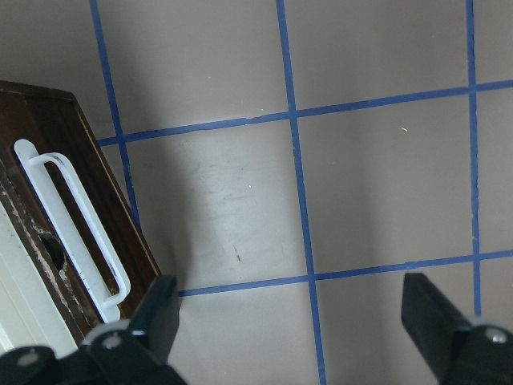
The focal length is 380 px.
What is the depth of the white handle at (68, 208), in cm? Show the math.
Real size ≈ 16.4 cm
Edge pixels: (41, 155), (118, 303)
Apparent size = sqrt((118 - 41)^2 + (303 - 155)^2) = 167 px
Depth = focal length * real size / apparent size = 380 * 16.4 / 167 = 37.3 cm
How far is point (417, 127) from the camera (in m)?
0.510
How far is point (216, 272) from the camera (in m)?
0.553
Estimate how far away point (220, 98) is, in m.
0.504
